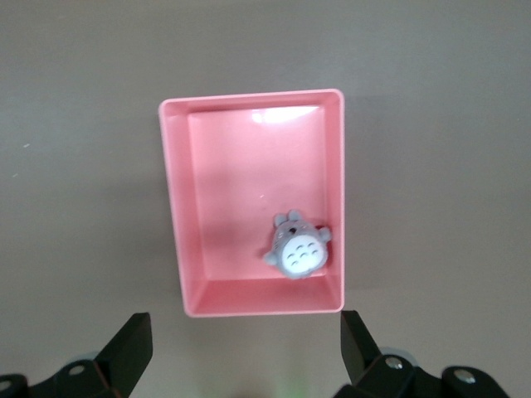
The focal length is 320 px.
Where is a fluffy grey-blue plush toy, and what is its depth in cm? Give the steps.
Pixel: (299, 252)
Opposite edges: (275, 234), (325, 262)
Size in pixels = √((325 - 275)² + (262 - 234)²) = 57 px
Actual size ≈ 9.1 cm
Depth = focal length × actual size / size in pixels = 320 × 9.1 / 57 = 51.1 cm
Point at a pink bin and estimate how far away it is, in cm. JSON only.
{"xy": [250, 157], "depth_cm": 53.0}
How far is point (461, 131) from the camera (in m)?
0.509
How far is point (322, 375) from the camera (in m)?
0.618
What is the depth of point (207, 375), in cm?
62.5
